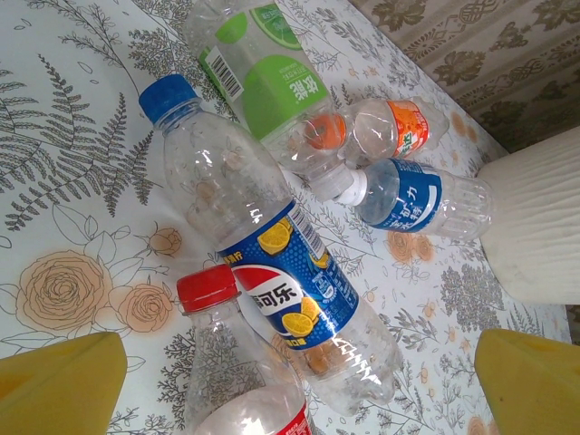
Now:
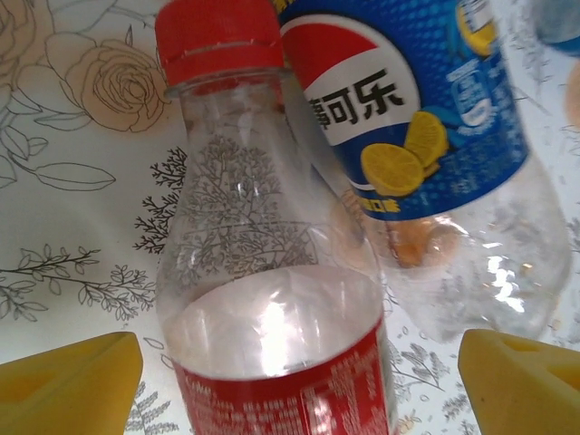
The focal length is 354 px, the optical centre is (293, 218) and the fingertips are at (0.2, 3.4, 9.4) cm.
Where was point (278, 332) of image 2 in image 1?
[249, 432]
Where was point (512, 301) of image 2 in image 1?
[371, 377]
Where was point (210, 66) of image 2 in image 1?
[207, 303]
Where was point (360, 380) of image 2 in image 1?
out of view
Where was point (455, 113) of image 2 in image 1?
[319, 294]
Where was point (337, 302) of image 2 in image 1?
[282, 405]
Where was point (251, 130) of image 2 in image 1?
[225, 324]
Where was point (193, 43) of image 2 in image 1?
[198, 294]
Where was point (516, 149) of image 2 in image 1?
[350, 302]
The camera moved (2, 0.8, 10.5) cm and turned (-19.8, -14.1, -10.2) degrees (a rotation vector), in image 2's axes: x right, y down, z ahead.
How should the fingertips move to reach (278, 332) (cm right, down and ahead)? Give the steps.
Match in image 1: (249, 432)
Lens distortion: too large to triangulate
Depth ≈ 7.5 cm
Right of the camera = (x - centre x) · depth / focal length = (278 - 293) · 7.5 / 354 = -0.3 cm
Down from the camera = (y - centre y) · depth / focal length = (332 - 218) · 7.5 / 354 = 2.4 cm
From the fingertips = (right, down, depth) - fingertips = (-0.3, 2.4, 7.5) - (0.2, 3.4, 9.4) = (-0.5, -1.0, -1.9) cm
Would the fingertips close on that exact spot? maybe
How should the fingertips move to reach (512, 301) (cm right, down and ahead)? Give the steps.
Match in image 1: (371, 377)
Lens distortion: small
With the camera's turn undone = (371, 377) rotated by (19.8, 14.1, 10.2) degrees = (438, 270)
Shift in x = 438 - 512 = -74 px
Pixels from centre = 438 - 293 = 145 px
Depth = (focal length · move right - pixels from centre · move ahead) / shift = (354 · 2 - 145 · 10.5) / (-74) = (708 - 1522.5) / (-74) = -814.5 / (-74) = 11.0 cm
Right of the camera = (x - centre x) · depth / focal length = (512 - 293) · 11.0 / 354 = 6.8 cm
Down from the camera = (y - centre y) · depth / focal length = (301 - 218) · 11.0 / 354 = 2.6 cm
From the fingertips = (right, down, depth) - fingertips = (6.8, 2.6, 11.0) - (0.2, 3.4, 9.4) = (6.6, -0.8, 1.6) cm
Would the fingertips close on that exact spot? no
